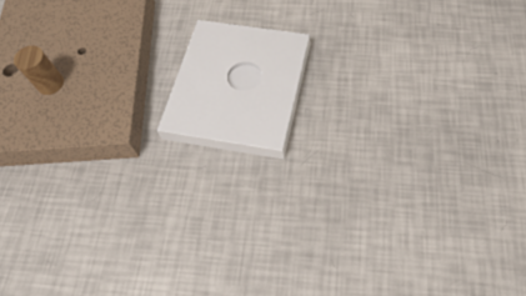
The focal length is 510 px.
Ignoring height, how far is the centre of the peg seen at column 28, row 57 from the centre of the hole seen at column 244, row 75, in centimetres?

11.2

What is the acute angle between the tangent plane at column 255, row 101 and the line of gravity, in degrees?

90

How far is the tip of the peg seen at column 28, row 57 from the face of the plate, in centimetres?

2.6

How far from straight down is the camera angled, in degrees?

27

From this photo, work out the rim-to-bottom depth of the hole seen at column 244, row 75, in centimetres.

0.4

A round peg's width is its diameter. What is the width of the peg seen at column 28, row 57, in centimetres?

1.6

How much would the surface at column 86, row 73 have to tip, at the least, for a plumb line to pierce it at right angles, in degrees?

0

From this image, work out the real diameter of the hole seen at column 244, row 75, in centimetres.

2.1

